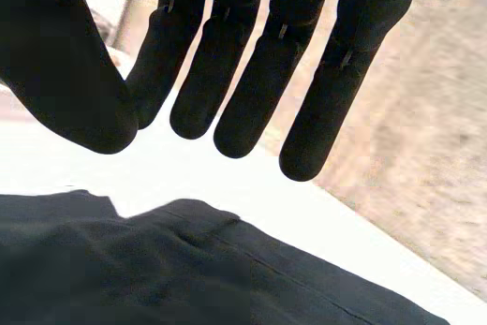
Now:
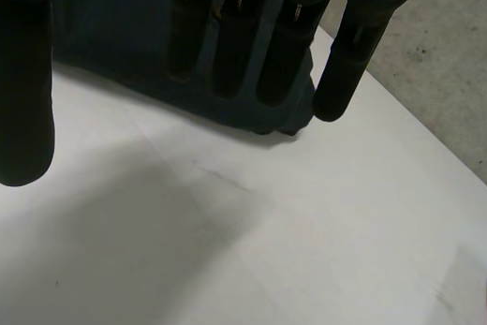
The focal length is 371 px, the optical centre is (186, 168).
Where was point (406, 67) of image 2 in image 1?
out of view
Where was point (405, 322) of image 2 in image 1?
out of view
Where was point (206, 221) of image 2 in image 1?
out of view
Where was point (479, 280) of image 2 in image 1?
out of view
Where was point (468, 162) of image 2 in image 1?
out of view
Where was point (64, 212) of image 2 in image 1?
out of view
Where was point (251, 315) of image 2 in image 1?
out of view
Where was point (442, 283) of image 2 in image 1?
out of view
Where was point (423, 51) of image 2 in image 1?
out of view
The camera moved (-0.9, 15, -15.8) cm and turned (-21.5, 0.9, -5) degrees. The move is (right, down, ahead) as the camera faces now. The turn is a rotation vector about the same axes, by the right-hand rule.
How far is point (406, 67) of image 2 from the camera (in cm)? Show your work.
Same point in image 1: out of view, so can't triangulate
Depth by eye ≈ 60.7 cm
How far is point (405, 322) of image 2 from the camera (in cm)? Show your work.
Same point in image 1: out of view, so can't triangulate
Depth by eye ≈ 26.4 cm
